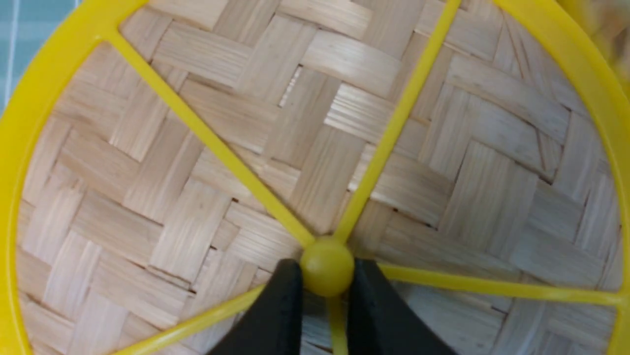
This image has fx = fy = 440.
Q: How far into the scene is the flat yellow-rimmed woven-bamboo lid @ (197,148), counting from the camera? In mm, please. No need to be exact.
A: 131
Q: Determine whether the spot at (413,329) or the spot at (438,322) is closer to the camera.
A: spot at (413,329)
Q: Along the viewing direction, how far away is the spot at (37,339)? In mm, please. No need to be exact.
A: 127
